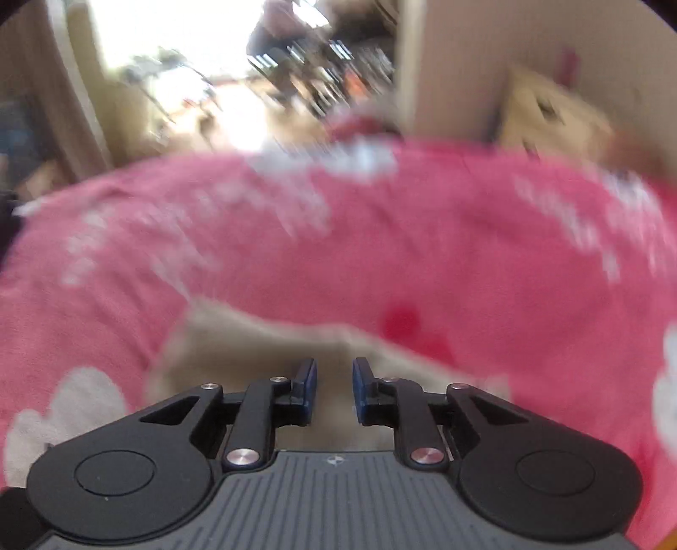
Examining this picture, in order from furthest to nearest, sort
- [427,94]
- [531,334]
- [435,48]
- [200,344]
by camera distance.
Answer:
[427,94] → [435,48] → [531,334] → [200,344]

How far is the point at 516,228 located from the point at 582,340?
0.472 feet

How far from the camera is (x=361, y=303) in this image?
24.2cm

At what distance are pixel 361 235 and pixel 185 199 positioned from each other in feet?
0.676

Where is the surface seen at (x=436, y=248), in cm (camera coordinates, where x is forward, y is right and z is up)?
(28.0, 9.3, 3.2)

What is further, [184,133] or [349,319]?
[184,133]

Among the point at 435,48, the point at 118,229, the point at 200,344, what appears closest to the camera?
the point at 200,344

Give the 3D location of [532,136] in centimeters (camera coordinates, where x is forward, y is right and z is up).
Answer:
(87.9, 71.3, 53.1)

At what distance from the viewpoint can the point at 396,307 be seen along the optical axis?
0.790 ft

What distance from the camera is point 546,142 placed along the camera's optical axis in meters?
0.815

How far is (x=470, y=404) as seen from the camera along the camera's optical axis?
0.074 metres

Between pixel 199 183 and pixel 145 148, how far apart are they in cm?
177.4

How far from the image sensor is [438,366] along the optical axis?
8.30 inches

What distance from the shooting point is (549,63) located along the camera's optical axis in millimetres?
855

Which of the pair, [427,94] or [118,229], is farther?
[427,94]

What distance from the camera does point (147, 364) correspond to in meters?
0.202

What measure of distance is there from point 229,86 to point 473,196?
2.967 m

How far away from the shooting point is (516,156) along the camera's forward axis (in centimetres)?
41.2

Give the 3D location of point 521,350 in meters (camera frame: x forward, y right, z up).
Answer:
(0.216, 0.149, -0.054)

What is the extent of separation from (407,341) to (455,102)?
132.2 centimetres

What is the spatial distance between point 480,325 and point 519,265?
91mm

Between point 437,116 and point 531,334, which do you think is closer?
point 531,334

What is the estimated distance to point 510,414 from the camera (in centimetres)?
6.8
